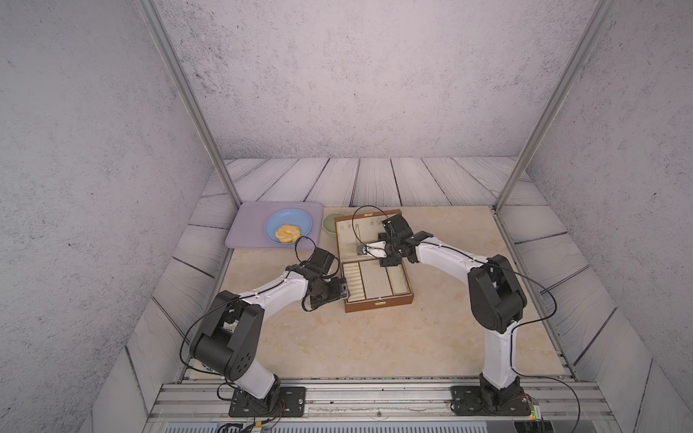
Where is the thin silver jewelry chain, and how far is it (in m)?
(299, 320), 0.903 m
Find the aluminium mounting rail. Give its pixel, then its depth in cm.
(413, 401), 75.8 cm
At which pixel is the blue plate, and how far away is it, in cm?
(285, 215), 119.0 cm
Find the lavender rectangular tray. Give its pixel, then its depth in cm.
(253, 215), 120.8 cm
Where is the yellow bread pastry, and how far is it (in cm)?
(286, 233), 109.6 cm
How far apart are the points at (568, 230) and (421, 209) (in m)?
0.542
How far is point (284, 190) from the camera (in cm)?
119.3
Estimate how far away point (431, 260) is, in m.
0.662
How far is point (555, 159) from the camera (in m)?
0.922
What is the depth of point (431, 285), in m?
0.975
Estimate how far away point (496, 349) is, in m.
0.584
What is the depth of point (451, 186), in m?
1.182
